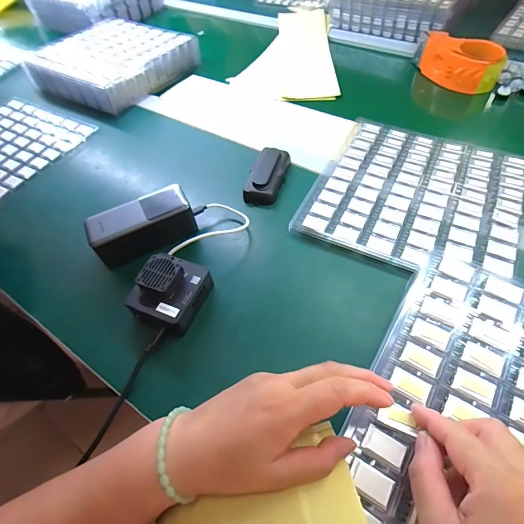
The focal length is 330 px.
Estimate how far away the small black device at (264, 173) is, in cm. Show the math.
Edge pixels: (278, 149), (255, 205)
True size ≈ 9.1 cm
Apparent size = √((278 - 255)² + (205 - 149)²) = 61 px
Distance from the camera = focal length × true size / apparent size = 330 × 9.1 / 61 = 49.2 cm
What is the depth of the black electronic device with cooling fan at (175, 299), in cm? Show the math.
Edge pixels: (136, 277), (201, 306)
True size ≈ 8.3 cm
Apparent size = √((201 - 136)² + (306 - 277)²) = 71 px
Distance from the camera = focal length × true size / apparent size = 330 × 8.3 / 71 = 38.6 cm
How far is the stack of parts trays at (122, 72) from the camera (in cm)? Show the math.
Edge pixels: (53, 94), (189, 34)
True size ≈ 32.5 cm
Apparent size = √((189 - 53)² + (94 - 34)²) = 149 px
Distance from the camera = focal length × true size / apparent size = 330 × 32.5 / 149 = 72.0 cm
